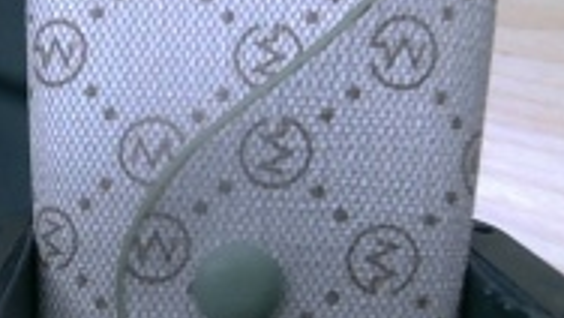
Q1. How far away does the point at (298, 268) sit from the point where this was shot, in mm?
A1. About 77 millimeters

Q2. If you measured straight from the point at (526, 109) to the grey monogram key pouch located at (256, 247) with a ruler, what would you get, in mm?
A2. About 162 millimeters

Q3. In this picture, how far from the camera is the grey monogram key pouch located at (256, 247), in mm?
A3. About 77 millimeters

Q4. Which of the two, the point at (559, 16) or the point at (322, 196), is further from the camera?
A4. The point at (559, 16)

